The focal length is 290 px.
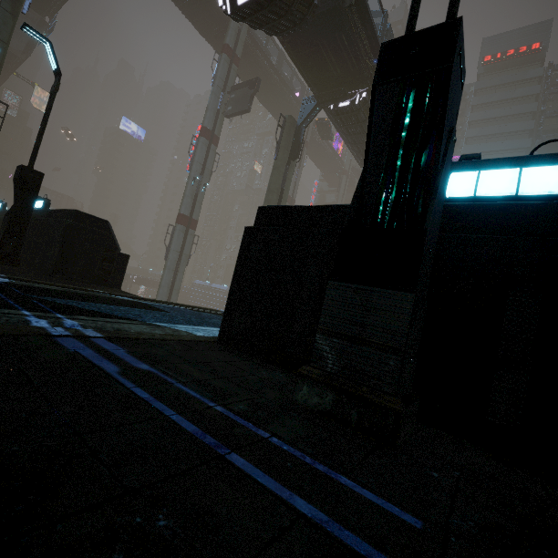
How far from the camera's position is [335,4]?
15.9 meters

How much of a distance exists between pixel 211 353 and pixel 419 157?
2775 mm

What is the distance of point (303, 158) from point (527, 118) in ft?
121

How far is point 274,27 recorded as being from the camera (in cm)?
1552

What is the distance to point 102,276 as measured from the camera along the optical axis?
887 cm

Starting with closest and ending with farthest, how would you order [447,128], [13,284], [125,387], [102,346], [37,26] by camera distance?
[125,387] → [447,128] → [102,346] → [13,284] → [37,26]

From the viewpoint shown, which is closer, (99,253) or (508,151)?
(99,253)

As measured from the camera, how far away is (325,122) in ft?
118

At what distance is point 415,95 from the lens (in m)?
2.54

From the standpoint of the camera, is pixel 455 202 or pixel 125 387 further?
pixel 455 202

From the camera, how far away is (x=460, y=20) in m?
2.10

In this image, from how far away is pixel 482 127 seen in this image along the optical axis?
49.8m

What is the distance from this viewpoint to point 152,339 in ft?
10.5

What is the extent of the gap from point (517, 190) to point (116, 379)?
3384 mm

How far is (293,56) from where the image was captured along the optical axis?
1966 cm

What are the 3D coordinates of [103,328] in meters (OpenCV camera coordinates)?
(-2.00, 0.57, 3.28)

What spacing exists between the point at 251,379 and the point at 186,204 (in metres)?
28.2

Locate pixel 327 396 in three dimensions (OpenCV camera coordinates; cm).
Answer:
(34, 83, 208)

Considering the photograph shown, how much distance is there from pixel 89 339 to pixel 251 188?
80132 mm

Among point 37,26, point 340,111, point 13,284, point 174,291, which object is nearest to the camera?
point 13,284

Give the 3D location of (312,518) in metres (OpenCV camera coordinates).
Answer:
(0.11, 0.84, 1.02)

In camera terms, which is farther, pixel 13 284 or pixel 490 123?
pixel 490 123

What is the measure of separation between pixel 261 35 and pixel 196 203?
2740 cm
